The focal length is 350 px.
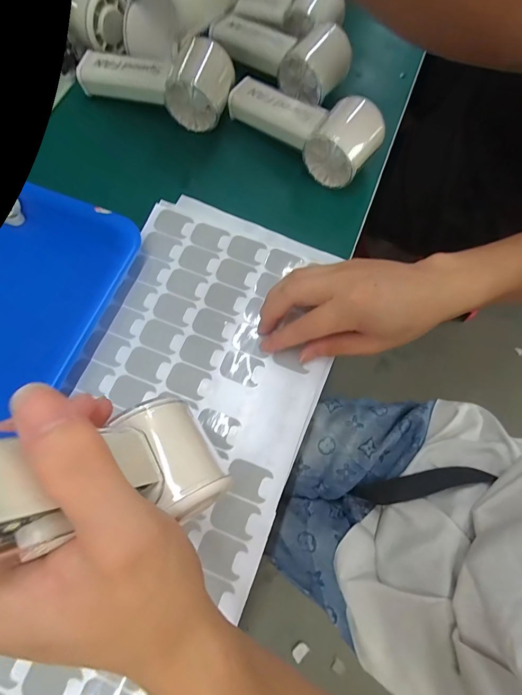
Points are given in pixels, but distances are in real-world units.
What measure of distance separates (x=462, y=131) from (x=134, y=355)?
531 mm

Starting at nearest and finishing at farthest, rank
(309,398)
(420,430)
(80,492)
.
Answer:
(80,492) → (309,398) → (420,430)

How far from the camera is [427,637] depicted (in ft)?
1.052

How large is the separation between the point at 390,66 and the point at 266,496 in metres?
0.483

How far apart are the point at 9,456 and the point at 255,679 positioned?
0.429ft

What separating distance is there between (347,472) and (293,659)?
2.395 ft

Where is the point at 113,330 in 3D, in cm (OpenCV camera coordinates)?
(-12.5, -1.4, 29.7)

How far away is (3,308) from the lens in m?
0.308

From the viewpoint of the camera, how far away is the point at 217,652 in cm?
13.2

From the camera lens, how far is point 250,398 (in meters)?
0.283

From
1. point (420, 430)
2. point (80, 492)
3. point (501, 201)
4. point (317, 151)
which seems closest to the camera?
point (80, 492)

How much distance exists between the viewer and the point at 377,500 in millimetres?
384

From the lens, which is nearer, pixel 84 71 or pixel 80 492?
pixel 80 492

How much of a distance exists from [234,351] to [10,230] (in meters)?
0.238

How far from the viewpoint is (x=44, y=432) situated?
11.0 cm

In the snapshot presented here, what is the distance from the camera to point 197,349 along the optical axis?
0.295m

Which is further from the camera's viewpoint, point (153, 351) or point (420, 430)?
point (420, 430)

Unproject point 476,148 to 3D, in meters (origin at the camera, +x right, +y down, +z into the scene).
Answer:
(0.313, -0.288, 0.508)

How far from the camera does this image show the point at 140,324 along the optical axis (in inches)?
11.82

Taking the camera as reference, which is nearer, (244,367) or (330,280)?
(330,280)

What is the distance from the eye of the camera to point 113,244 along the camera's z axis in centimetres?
31.4

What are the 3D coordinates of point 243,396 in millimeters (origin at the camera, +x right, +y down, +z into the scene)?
(-14, 40, 283)

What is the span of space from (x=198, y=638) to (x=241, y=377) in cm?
18.0
